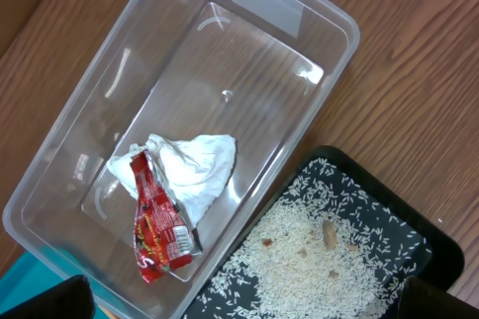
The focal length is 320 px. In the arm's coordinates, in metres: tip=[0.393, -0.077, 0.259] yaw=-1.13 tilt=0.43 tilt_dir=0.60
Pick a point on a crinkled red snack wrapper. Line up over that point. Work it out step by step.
Crinkled red snack wrapper: at (157, 222)
Going straight down, the gripper lands at: (262, 206)
Offset right in the picture ≈ -0.109 m
Offset up in the picture ≈ -0.016 m
Picture right, in the arm's axes = (cos(yaw), sin(yaw)) = (cos(-1.13), sin(-1.13)) = (0.427, -0.904)
Picture up, in the arm's axes = (-sin(yaw), cos(yaw)) = (0.904, 0.427)
Move = offset right * picture right + offset up * picture up = -0.109 * (0.427, -0.904) + (-0.016) * (0.904, 0.427) = (-0.061, 0.092) m
Target = tip + move = (0.393, -0.077) + (-0.061, 0.092) = (0.332, 0.015) m
Length of the move = sqrt((-0.061)^2 + 0.092^2) = 0.110 m
Lined up already (within 0.02 m)? 0.110 >= 0.02, so no
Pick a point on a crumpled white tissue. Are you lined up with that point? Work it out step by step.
Crumpled white tissue: at (194, 162)
Going straight down, the gripper lands at: (262, 206)
Offset right in the picture ≈ -0.074 m
Offset up in the picture ≈ 0.048 m
Picture right, in the arm's axes = (cos(yaw), sin(yaw)) = (cos(-1.13), sin(-1.13)) = (0.427, -0.904)
Picture up, in the arm's axes = (-sin(yaw), cos(yaw)) = (0.904, 0.427)
Move = offset right * picture right + offset up * picture up = -0.074 * (0.427, -0.904) + 0.048 * (0.904, 0.427) = (0.012, 0.087) m
Target = tip + move = (0.393, -0.077) + (0.012, 0.087) = (0.405, 0.010) m
Length of the move = sqrt(0.012^2 + 0.087^2) = 0.088 m
Lined up (within 0.02 m)? 0.088 >= 0.02, so no
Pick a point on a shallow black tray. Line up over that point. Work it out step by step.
Shallow black tray: at (440, 246)
Going straight down, the gripper lands at: (262, 206)
Offset right in the picture ≈ 0.183 m
Offset up in the picture ≈ -0.037 m
Picture right, in the arm's axes = (cos(yaw), sin(yaw)) = (cos(-1.13), sin(-1.13)) = (0.427, -0.904)
Picture up, in the arm's axes = (-sin(yaw), cos(yaw)) = (0.904, 0.427)
Move = offset right * picture right + offset up * picture up = 0.183 * (0.427, -0.904) + (-0.037) * (0.904, 0.427) = (0.045, -0.181) m
Target = tip + move = (0.393, -0.077) + (0.045, -0.181) = (0.438, -0.258) m
Length of the move = sqrt(0.045^2 + (-0.181)^2) = 0.187 m
Lined up already (within 0.02 m)? 0.187 >= 0.02, so no
